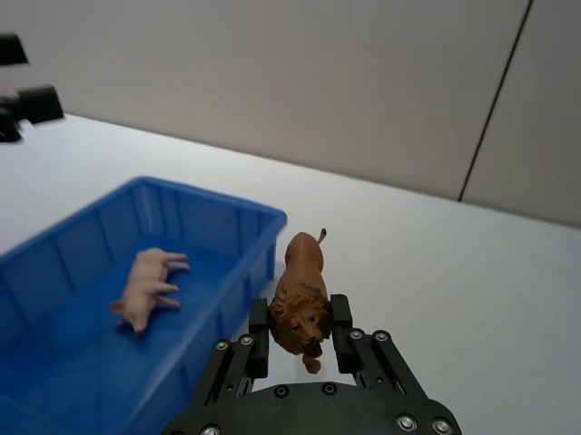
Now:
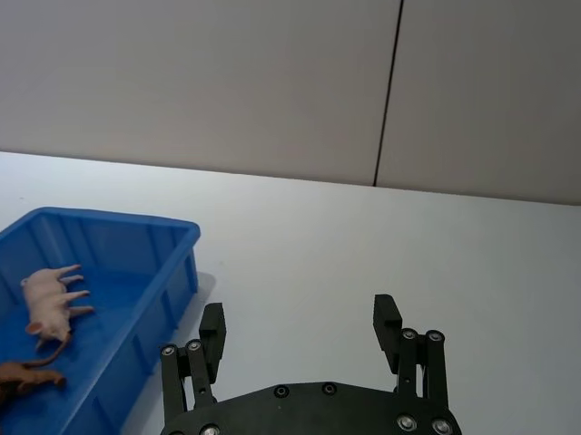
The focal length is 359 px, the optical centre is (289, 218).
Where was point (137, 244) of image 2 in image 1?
[223, 224]
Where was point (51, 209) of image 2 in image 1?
[151, 179]
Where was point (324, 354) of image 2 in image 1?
hidden
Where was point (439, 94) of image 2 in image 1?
[553, 112]
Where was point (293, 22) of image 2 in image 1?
[402, 22]
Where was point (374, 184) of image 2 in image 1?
[459, 199]
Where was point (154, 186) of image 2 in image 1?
[238, 171]
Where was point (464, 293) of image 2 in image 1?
[556, 331]
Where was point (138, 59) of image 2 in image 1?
[241, 48]
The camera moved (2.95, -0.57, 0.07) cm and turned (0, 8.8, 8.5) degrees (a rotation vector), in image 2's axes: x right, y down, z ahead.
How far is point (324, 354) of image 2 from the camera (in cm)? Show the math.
In image 1: hidden, so can't triangulate
Estimated depth ~ 30.4 cm
